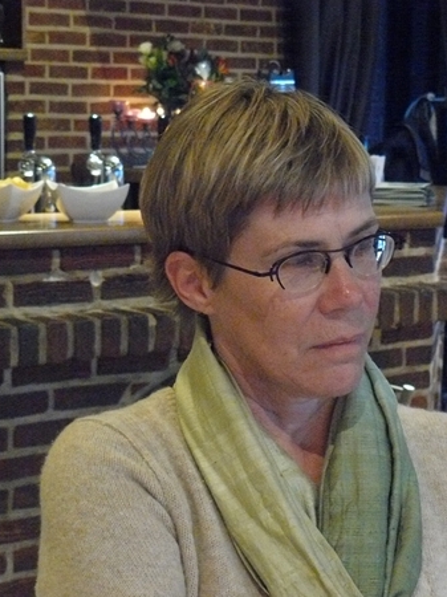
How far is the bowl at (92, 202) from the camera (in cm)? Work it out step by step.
Edge pixels: (55, 190), (129, 188)
Real size ≈ 17.1 cm
Size in pixels = √((129 - 55)² + (190 - 188)²) = 74 px
Focal length ≈ 1540 px
Distance from the camera = focal length · real size / size in pixels = 1540 · 17.1 / 74 = 355.9 cm
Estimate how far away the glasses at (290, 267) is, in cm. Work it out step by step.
Edge pixels: (207, 260), (390, 234)
Real size ≈ 15.2 cm
Size in pixels = √((390 - 207)² + (260 - 234)²) = 185 px
Distance from the camera = focal length · real size / size in pixels = 1540 · 15.2 / 185 = 126.5 cm
